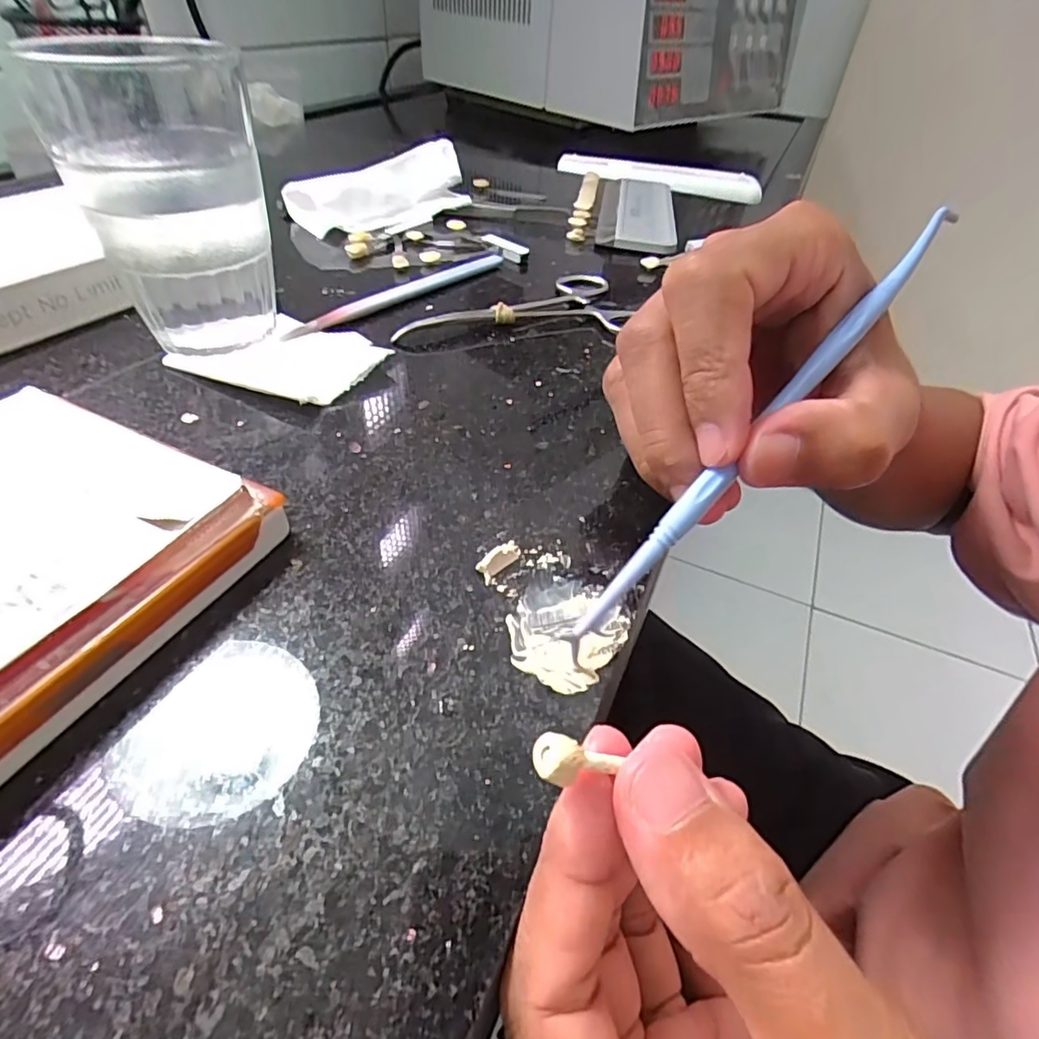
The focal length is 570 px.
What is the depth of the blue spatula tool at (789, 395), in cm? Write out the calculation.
Edge pixels: (954, 214), (574, 639)
True size across the view ≈ 14.6 cm
Size in the image = sqrt((954 - 574)^2 + (639 - 214)^2) = 570 px
Depth = focal length * true size / size in the image = 570 * 14.6 / 570 = 14.6 cm
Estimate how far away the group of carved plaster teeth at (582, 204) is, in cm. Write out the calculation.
Edge pixels: (596, 174), (573, 242)
True size across the view ≈ 5.0 cm
Size in the image = sqrt((596 - 573)^2 + (242 - 174)^2) = 72 px
Depth = focal length * true size / size in the image = 570 * 5.0 / 72 = 39.6 cm
